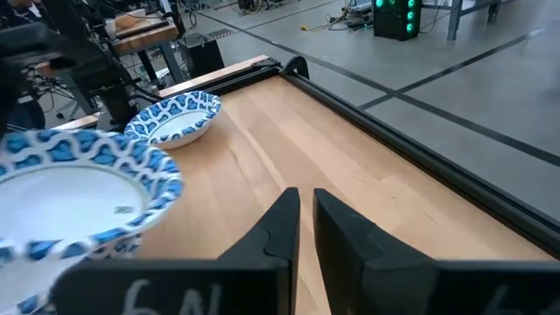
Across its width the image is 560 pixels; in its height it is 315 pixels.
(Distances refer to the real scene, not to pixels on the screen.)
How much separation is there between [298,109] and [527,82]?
2.10 m

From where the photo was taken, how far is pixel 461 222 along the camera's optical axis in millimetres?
276

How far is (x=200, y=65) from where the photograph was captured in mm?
2254

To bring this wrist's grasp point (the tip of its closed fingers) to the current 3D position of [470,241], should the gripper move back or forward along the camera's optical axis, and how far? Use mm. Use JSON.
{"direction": "forward", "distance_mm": 150}

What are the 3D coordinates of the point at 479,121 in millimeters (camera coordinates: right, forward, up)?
(1158, 1628, 214)

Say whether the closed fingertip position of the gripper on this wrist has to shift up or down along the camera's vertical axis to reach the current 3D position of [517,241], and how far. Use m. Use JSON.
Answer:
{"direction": "down", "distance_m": 0.056}

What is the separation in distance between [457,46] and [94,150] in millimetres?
3020

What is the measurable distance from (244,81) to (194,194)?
0.38 meters

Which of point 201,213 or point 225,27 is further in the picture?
point 225,27

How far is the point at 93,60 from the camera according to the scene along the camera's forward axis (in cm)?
51.4

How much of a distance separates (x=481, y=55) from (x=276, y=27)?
2.63 m

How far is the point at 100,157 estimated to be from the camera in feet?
0.99

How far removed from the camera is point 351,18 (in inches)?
141.19

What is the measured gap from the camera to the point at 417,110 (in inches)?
72.65

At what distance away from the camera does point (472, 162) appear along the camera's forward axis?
4.544 ft

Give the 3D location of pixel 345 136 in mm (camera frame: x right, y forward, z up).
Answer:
(99, 432, 32)

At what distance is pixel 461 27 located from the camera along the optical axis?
2.87m

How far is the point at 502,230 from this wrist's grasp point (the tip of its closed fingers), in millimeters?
253

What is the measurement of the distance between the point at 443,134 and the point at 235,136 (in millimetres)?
1490

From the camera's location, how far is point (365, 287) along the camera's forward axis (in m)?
0.06

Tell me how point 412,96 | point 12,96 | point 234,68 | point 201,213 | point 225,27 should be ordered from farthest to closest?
point 225,27, point 412,96, point 234,68, point 201,213, point 12,96

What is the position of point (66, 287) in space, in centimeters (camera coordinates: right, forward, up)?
(-2.6, 3.4, -1.6)

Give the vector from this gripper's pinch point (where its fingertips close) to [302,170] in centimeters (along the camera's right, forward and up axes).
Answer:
(1.9, 28.1, 0.2)

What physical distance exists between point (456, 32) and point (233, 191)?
3.17 m

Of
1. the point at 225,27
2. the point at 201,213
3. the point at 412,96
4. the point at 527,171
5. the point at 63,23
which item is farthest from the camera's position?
the point at 225,27

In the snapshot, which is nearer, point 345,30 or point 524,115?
point 524,115

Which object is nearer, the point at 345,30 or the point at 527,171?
the point at 527,171
